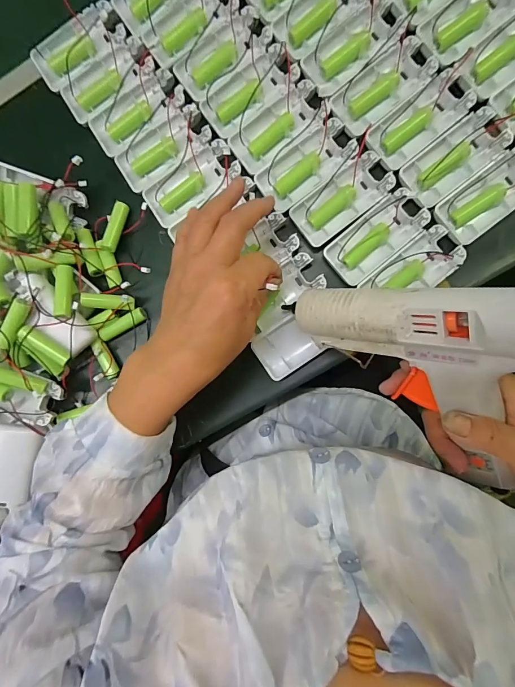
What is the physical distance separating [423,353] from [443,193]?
0.17 metres

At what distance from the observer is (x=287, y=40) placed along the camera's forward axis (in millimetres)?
325

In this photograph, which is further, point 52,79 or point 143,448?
point 52,79

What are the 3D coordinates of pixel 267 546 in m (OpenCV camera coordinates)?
(0.006, 0.126, 0.215)

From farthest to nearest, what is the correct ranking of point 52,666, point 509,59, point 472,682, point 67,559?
point 509,59
point 67,559
point 52,666
point 472,682

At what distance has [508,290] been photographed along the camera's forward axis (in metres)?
0.19

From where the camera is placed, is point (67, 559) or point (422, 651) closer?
point (422, 651)

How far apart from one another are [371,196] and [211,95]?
180 millimetres

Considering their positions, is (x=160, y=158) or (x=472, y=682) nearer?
(x=472, y=682)

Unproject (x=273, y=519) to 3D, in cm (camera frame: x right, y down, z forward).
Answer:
(1.0, 11.6, 22.8)

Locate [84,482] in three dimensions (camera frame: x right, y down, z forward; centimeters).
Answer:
(-13.1, 10.5, 26.2)

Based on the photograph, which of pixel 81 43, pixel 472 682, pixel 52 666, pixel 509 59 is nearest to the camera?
pixel 472 682

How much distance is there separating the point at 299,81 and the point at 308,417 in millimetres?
333

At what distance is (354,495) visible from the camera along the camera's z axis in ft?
0.76

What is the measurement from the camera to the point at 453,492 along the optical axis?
0.23 meters

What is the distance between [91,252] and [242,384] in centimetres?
20.0

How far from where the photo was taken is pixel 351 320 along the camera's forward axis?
0.837ft

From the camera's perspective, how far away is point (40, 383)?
0.33 metres

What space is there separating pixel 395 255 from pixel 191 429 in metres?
0.26

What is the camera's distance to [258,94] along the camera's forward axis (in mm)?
330

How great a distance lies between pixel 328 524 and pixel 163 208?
0.31 metres

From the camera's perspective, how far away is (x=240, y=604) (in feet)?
0.59

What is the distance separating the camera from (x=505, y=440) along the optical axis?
8.66 inches
